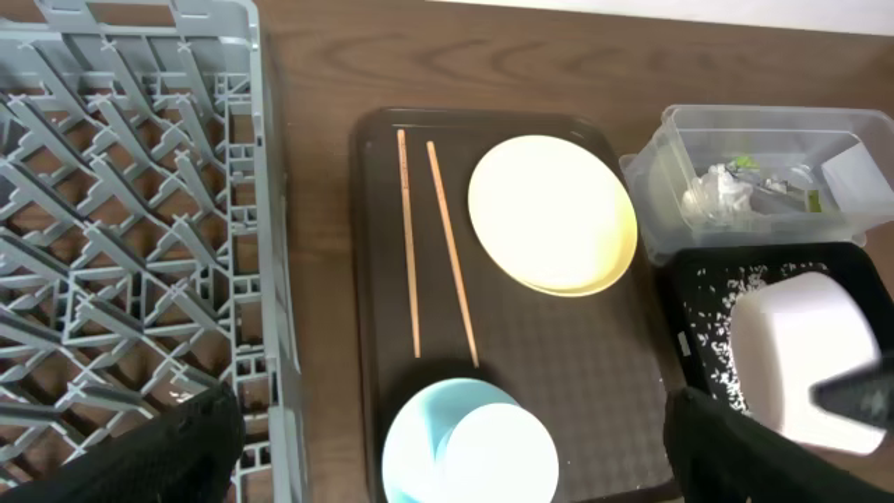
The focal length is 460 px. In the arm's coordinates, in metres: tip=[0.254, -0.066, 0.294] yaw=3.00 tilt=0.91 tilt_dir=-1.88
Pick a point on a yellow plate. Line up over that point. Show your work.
Yellow plate: pixel (551, 208)
Spot straight below the gripper: (364, 449)
Error right in the picture: about 0.175 m
Error up in the picture: about 0.239 m
Picture right, in the arm's axes = (cos(yaw), sin(yaw)) = (cos(3.00), sin(3.00)) = (-0.990, 0.141)
Picture up, in the arm's axes = (-sin(yaw), cos(yaw)) = (-0.141, -0.990)
Move = error right * picture right + error up * picture up = 0.175 * (-0.990, 0.141) + 0.239 * (-0.141, -0.990) = (-0.207, -0.212) m
New position = tip + move = (0.254, -0.066) + (-0.207, -0.212) = (0.047, -0.278) m
Distance to move = sqrt((-0.207)^2 + (-0.212)^2) = 0.296 m
Lined up before moving (within 0.02 m)? 0.296 >= 0.02, so no
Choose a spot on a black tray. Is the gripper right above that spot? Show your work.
Black tray: pixel (566, 350)
Spot straight below the gripper: (364, 449)
Error right in the picture: about 0.181 m
Error up in the picture: about 0.089 m
Picture right, in the arm's axes = (cos(yaw), sin(yaw)) = (cos(3.00), sin(3.00)) = (-0.990, 0.141)
Picture up, in the arm's axes = (-sin(yaw), cos(yaw)) = (-0.141, -0.990)
Move = error right * picture right + error up * picture up = 0.181 * (-0.990, 0.141) + 0.089 * (-0.141, -0.990) = (-0.192, -0.063) m
New position = tip + move = (0.254, -0.066) + (-0.192, -0.063) = (0.062, -0.129) m
Distance to move = sqrt((-0.192)^2 + (-0.063)^2) = 0.202 m
Lined up (within 0.02 m)? 0.202 >= 0.02, so no
